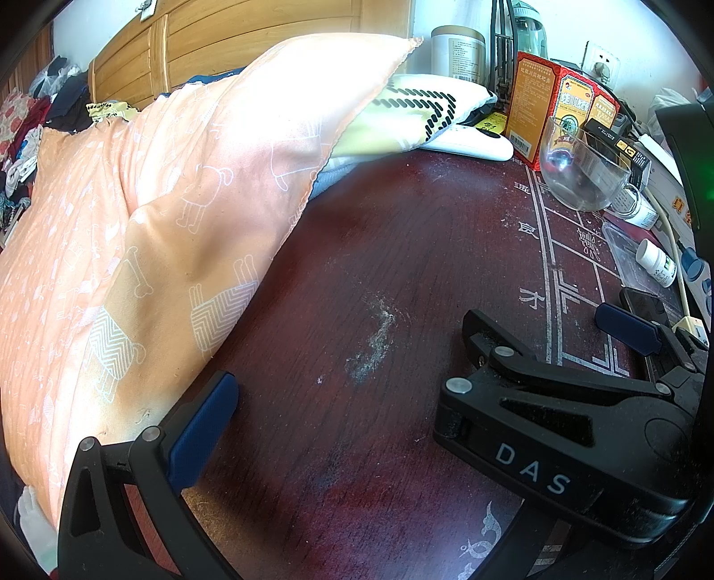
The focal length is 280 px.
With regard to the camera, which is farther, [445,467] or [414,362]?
[414,362]

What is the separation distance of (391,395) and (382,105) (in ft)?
0.491

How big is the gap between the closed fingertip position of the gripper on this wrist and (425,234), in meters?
0.082

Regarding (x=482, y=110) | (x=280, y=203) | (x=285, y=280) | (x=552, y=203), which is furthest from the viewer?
(x=482, y=110)

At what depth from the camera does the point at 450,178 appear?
187mm

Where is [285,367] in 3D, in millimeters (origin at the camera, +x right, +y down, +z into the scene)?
(-28, 28, 104)

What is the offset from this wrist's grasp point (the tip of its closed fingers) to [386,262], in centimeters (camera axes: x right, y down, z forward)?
(1.6, -5.1, 0.5)

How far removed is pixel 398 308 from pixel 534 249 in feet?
0.338

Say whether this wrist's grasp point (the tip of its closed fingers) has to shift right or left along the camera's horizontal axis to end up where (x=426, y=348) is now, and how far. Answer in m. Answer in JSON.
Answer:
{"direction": "right", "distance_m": 0.029}

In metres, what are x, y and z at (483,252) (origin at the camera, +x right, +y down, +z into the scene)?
(0.072, -0.024, 0.141)

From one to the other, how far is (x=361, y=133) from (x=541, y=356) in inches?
5.70

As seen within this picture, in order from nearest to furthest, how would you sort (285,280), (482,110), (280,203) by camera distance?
1. (280,203)
2. (285,280)
3. (482,110)

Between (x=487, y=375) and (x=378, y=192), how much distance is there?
5.41 inches

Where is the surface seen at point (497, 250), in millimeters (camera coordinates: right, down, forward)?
(82, -27, 142)

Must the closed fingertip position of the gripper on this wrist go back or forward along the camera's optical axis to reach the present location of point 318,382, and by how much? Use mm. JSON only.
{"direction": "back", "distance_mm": 30}

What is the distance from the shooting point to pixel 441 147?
0.644ft

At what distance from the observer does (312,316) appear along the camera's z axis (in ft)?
0.387

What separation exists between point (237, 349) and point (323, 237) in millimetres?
74

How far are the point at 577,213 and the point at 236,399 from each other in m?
0.278

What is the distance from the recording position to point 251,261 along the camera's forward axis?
0.100 meters

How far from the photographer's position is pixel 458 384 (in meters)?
0.069

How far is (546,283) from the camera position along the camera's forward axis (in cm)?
12.9

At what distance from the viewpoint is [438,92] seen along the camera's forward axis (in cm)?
14.5

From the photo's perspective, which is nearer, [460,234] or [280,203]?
[280,203]

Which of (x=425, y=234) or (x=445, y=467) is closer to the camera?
(x=445, y=467)

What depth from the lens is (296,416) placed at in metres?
0.093

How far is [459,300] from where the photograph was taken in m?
0.122
